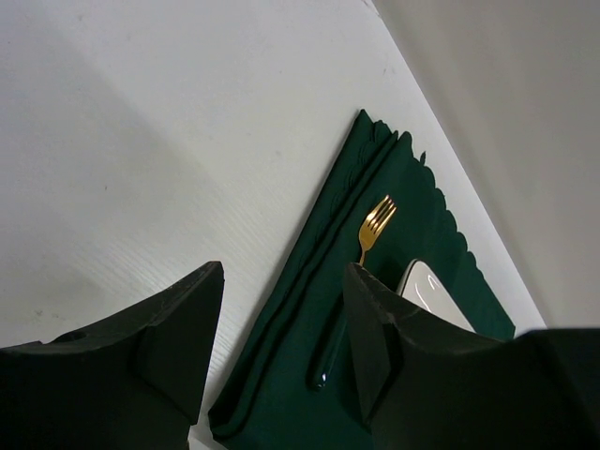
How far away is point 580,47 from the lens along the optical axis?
0.427 meters

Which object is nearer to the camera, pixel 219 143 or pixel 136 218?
pixel 136 218

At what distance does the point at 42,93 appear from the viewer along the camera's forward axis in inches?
7.24

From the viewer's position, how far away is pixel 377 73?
0.432 meters

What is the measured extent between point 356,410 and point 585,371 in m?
0.301

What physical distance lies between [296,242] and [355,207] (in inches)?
2.94

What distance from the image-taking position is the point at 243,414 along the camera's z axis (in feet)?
0.693

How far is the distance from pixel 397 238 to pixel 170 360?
0.323 meters

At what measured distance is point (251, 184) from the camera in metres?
0.271

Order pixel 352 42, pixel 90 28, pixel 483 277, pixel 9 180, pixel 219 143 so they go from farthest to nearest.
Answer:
1. pixel 483 277
2. pixel 352 42
3. pixel 219 143
4. pixel 90 28
5. pixel 9 180

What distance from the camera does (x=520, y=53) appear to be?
1.500ft

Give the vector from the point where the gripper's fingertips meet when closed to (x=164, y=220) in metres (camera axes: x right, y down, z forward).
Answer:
(-0.077, -0.022, 0.069)

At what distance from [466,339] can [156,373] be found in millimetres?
66

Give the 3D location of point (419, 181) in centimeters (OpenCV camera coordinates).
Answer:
(13.8, -5.8, 43.1)

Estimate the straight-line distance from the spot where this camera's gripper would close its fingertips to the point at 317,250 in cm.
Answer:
14.7

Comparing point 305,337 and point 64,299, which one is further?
point 305,337

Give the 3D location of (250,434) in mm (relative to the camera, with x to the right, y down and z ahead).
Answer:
(-30, 119, 212)

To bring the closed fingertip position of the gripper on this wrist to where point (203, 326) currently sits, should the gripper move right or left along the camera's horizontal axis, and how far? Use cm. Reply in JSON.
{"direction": "left", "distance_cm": 2.7}

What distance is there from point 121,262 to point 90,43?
0.125 metres

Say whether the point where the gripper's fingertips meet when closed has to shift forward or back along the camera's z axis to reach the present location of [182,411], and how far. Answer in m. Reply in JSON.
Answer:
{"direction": "back", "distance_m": 0.050}

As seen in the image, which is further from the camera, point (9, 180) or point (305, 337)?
point (305, 337)

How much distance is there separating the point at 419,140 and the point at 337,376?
32.5 cm

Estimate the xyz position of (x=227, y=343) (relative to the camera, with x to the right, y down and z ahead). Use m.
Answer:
(-0.048, 0.072, 0.234)

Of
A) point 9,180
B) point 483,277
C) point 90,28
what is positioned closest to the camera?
point 9,180

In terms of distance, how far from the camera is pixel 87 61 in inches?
7.95

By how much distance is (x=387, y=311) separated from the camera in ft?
0.304

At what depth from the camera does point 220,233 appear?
24.5 centimetres
